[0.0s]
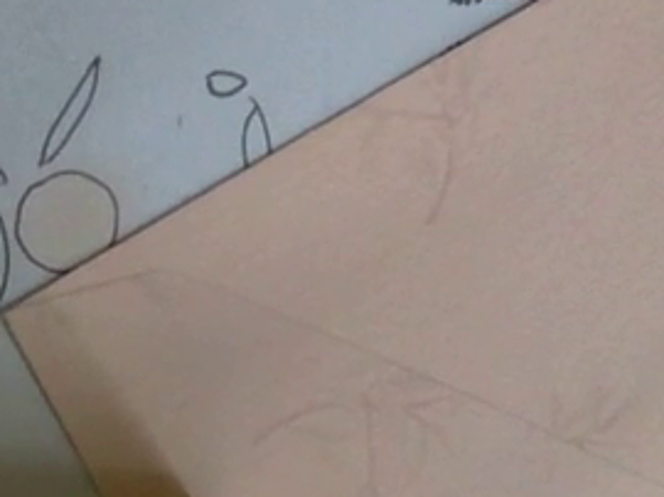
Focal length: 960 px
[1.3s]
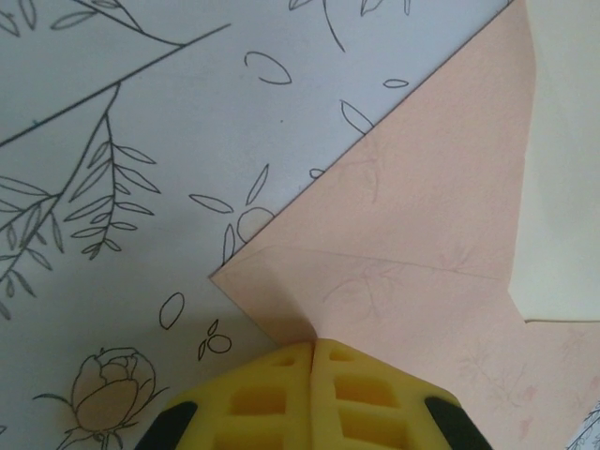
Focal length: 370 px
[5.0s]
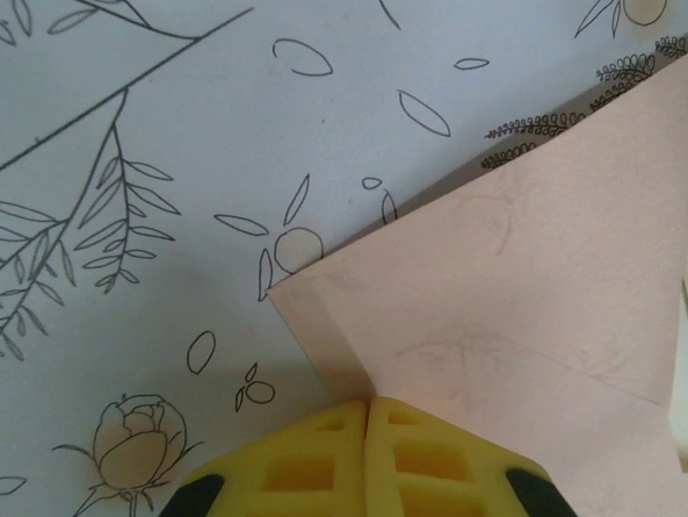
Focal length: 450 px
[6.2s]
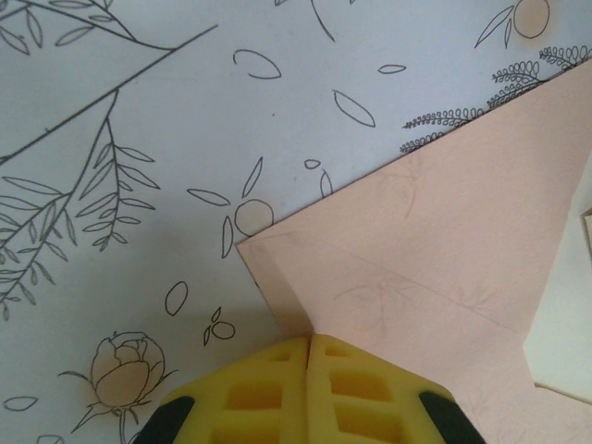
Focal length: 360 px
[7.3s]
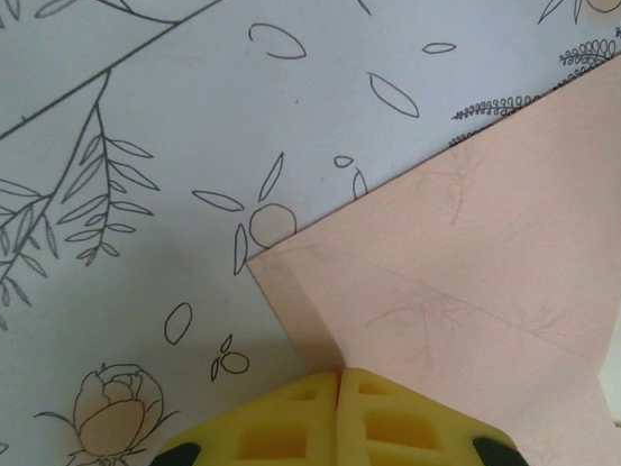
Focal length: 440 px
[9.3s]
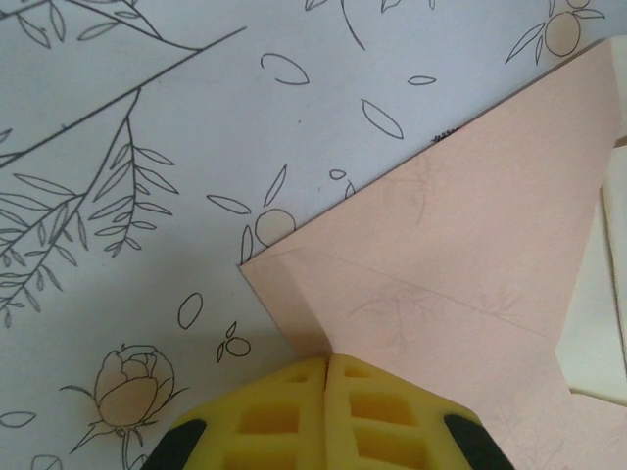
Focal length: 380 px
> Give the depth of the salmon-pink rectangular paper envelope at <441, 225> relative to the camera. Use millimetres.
96
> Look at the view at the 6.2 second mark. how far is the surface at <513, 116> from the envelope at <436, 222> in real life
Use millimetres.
36
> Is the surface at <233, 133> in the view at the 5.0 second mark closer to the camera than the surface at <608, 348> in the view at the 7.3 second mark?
yes
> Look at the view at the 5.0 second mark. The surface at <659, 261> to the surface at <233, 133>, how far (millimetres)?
101
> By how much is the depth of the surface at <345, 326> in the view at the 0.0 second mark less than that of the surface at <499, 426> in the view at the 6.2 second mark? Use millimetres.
21
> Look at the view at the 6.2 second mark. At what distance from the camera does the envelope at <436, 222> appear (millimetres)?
97
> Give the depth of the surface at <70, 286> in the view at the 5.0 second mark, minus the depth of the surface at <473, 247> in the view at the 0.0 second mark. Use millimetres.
-27
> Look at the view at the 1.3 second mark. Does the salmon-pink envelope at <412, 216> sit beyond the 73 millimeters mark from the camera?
yes
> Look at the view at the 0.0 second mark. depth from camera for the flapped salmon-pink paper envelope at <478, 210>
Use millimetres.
102
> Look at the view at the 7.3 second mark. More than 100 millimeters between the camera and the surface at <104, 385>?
no
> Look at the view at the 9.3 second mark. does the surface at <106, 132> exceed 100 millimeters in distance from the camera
no
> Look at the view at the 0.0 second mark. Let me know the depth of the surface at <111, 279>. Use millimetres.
82
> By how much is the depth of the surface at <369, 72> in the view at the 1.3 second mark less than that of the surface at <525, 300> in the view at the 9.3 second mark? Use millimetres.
21
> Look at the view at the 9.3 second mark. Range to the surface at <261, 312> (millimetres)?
87
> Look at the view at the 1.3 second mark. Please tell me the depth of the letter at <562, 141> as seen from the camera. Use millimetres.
116
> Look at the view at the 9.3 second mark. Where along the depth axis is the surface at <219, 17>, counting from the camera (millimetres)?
75
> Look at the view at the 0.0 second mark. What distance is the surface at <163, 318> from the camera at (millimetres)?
86
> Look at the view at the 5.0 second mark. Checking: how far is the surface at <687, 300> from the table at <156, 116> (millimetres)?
127
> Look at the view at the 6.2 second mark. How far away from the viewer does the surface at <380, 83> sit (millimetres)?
86
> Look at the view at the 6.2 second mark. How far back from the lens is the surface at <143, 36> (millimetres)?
72
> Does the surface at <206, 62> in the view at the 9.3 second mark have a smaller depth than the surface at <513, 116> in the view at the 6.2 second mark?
yes
